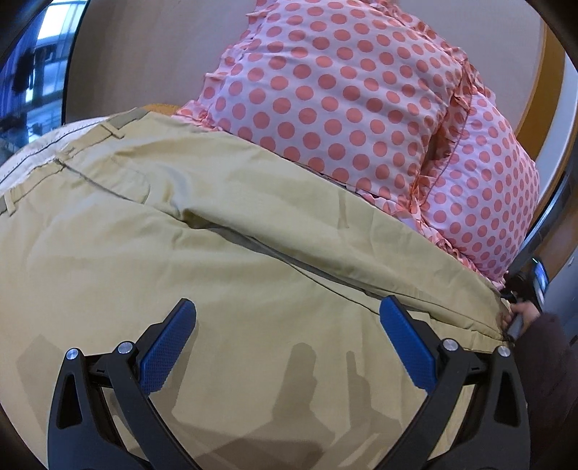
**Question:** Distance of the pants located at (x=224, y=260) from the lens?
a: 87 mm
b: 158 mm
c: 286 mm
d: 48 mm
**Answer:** b: 158 mm

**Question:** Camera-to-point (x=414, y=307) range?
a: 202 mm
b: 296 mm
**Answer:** a: 202 mm

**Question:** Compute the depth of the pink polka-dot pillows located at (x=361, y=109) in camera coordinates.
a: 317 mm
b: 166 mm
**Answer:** a: 317 mm

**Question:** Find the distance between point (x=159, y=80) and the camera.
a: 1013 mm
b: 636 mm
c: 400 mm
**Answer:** c: 400 mm

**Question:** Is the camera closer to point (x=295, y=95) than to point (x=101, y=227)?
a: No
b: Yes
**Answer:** a: No

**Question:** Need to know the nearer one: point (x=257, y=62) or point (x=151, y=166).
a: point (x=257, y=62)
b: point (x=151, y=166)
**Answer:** b: point (x=151, y=166)

